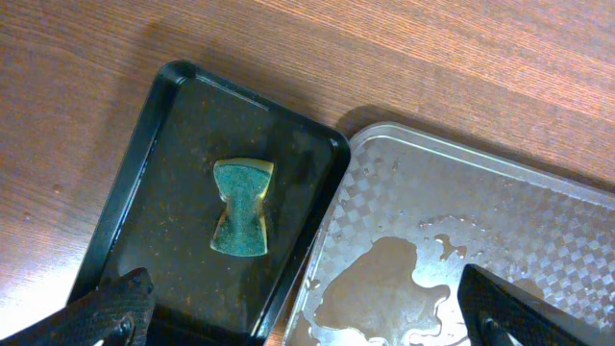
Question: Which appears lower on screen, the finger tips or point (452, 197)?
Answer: In the picture, the finger tips appear lower than point (452, 197).

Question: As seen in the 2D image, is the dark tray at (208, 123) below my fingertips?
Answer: No.

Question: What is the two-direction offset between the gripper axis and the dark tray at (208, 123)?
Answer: You'd move 10.2 cm left and 2.0 cm down.

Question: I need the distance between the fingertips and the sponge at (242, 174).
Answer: It's 20.6 cm.

